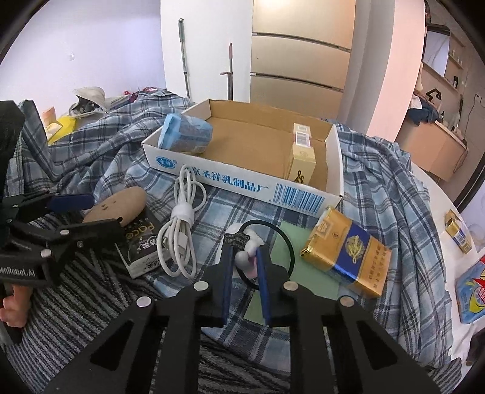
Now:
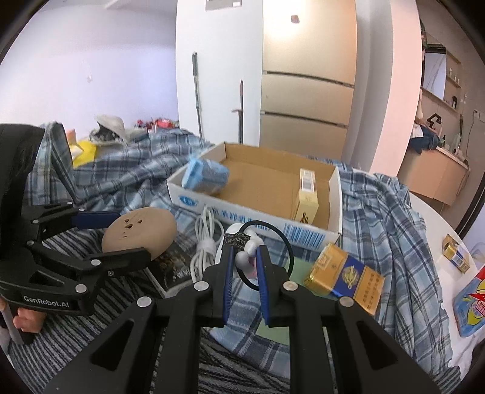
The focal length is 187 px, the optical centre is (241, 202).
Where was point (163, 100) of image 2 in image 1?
[150, 69]
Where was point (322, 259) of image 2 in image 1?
[322, 227]
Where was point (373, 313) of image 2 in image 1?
[380, 292]
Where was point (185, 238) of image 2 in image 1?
[163, 205]
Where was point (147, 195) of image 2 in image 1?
[125, 161]
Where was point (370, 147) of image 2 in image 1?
[366, 113]
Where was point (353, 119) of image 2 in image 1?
[348, 84]
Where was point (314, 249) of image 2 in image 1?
[311, 214]
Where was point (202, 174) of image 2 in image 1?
[180, 131]
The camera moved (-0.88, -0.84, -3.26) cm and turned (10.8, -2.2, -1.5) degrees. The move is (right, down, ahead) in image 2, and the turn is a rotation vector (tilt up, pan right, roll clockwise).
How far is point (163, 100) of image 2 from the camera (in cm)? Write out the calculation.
In image 1: (150, 69)
Lens distortion: too large to triangulate
Depth ~ 282.1 cm
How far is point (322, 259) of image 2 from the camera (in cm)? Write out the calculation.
In image 1: (322, 227)
Lens distortion: too large to triangulate
Depth ~ 17.0 cm
